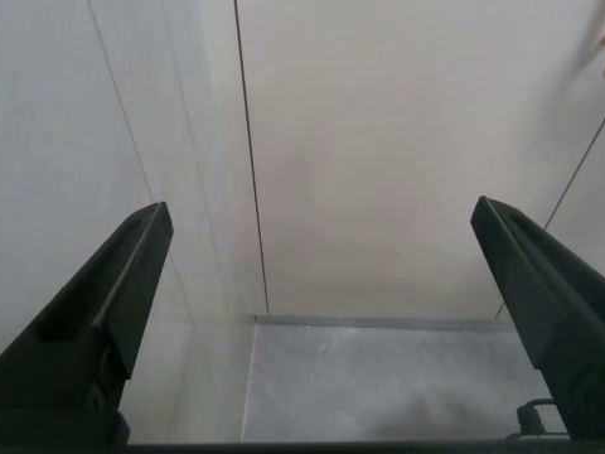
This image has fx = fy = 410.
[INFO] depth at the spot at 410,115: 509 mm.
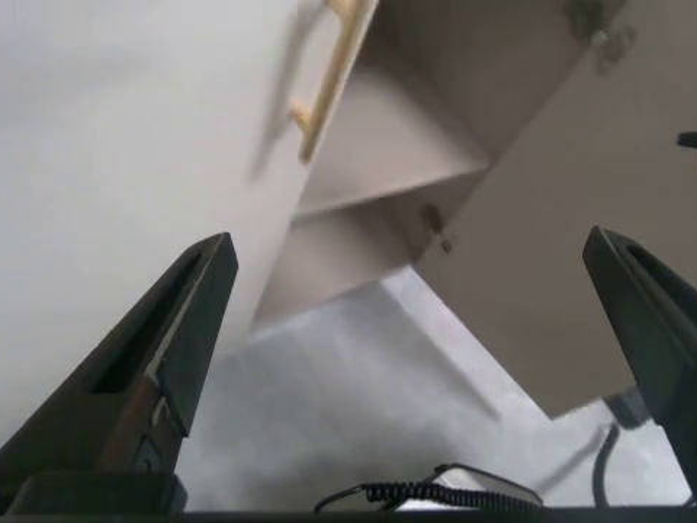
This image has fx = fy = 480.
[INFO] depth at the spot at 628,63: 571 mm.
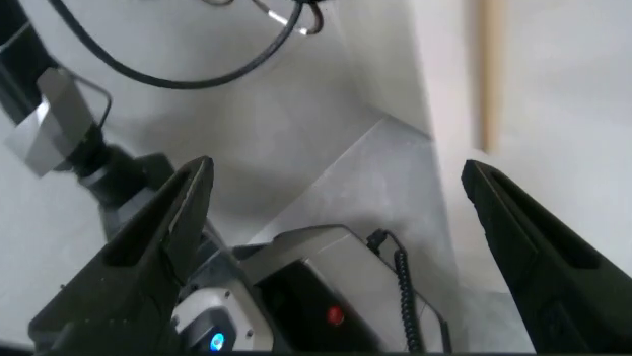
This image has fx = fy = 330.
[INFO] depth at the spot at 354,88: 971 mm.
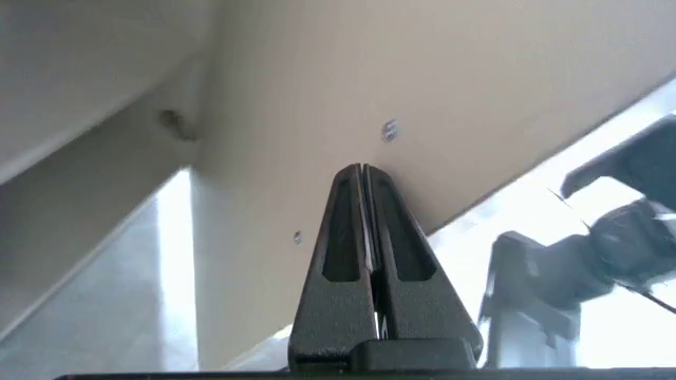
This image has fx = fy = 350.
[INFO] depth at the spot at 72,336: 583 mm.
